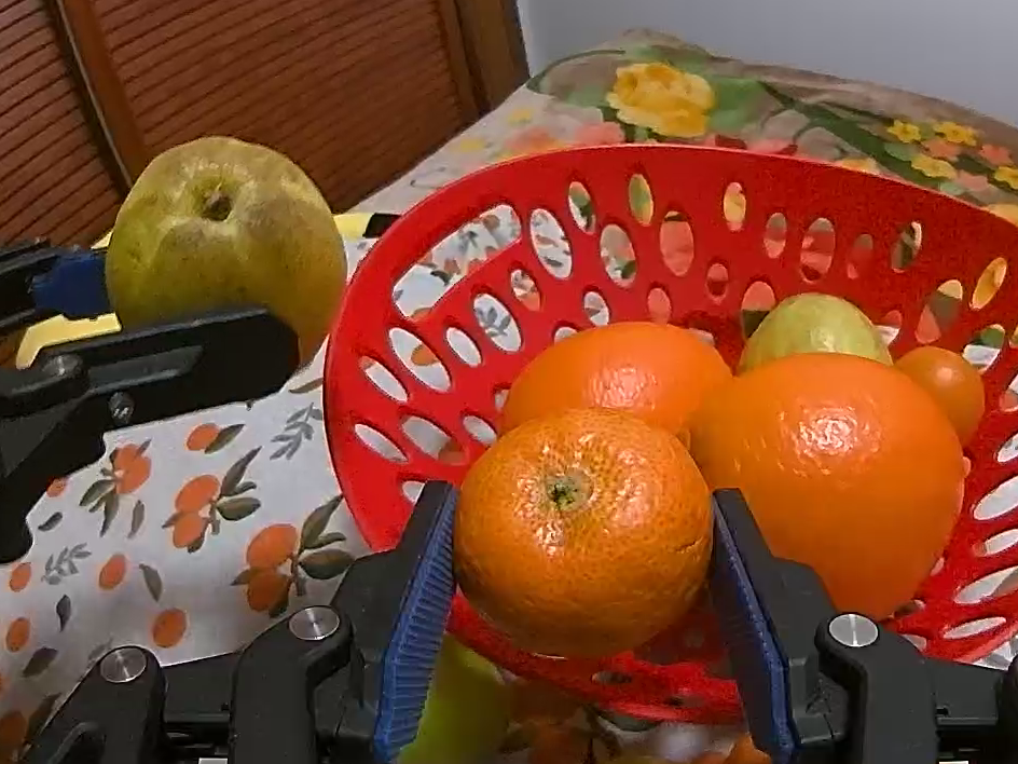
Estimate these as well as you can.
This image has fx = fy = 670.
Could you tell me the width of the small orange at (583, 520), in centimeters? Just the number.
4.2
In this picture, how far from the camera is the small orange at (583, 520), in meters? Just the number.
0.098
